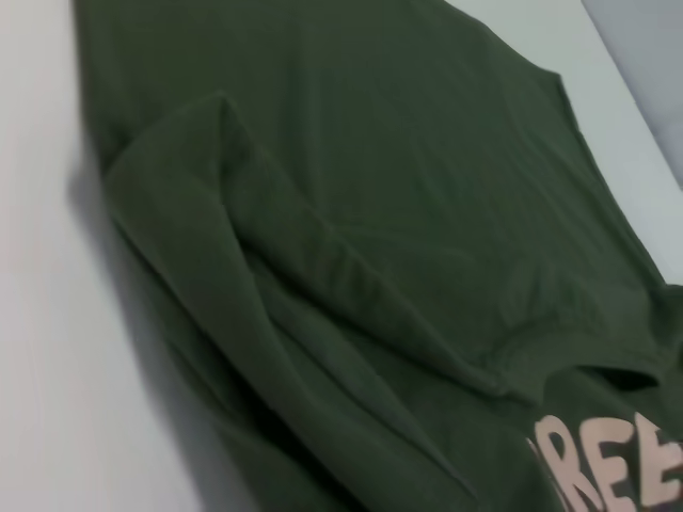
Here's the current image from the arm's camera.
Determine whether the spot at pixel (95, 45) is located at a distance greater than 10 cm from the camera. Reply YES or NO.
YES
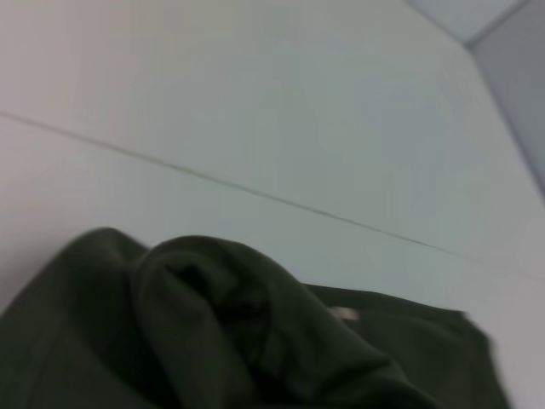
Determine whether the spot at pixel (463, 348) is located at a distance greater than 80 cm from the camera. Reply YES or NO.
NO
